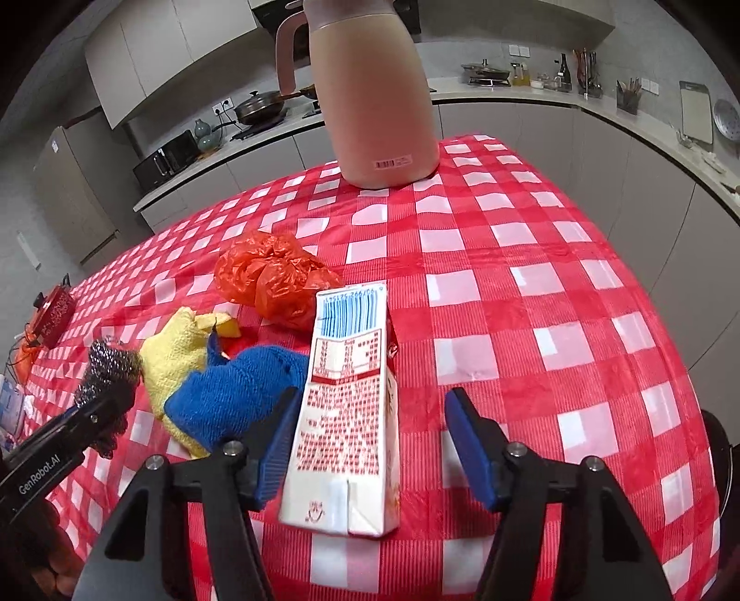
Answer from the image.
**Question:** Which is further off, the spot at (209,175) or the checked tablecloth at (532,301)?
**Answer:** I'd go with the spot at (209,175).

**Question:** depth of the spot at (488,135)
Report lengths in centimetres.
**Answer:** The depth is 122.6 cm.

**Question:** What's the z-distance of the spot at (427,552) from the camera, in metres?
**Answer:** 0.095 m from the camera.

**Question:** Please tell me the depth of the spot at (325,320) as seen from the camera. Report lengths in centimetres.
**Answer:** Looks like 13.0 cm.

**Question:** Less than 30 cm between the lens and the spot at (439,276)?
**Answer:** yes

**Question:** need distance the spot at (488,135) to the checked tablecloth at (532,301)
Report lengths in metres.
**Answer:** The distance is about 1.544 m.

